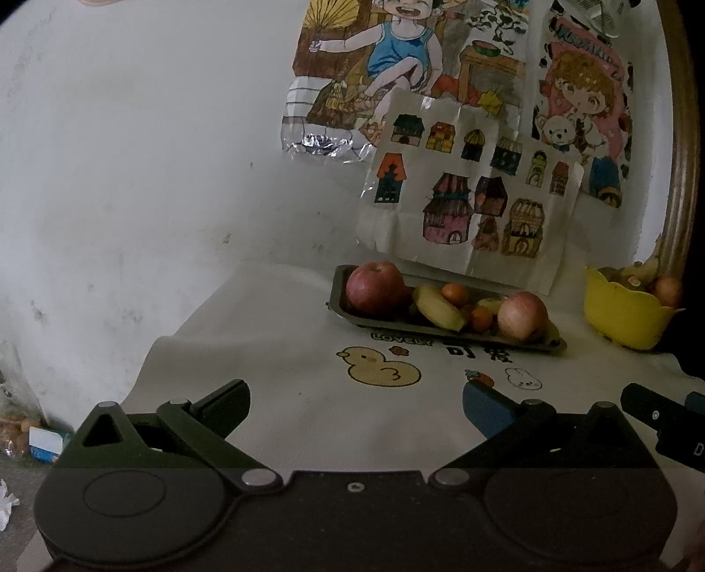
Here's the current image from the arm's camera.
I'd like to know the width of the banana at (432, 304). approximately 2.9 cm
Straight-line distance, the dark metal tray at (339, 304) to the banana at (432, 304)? approximately 10.1 cm
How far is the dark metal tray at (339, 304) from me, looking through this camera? approximately 35.8 cm
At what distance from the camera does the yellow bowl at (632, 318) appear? approximately 38.4 cm
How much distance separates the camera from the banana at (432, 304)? approximately 35.7 cm
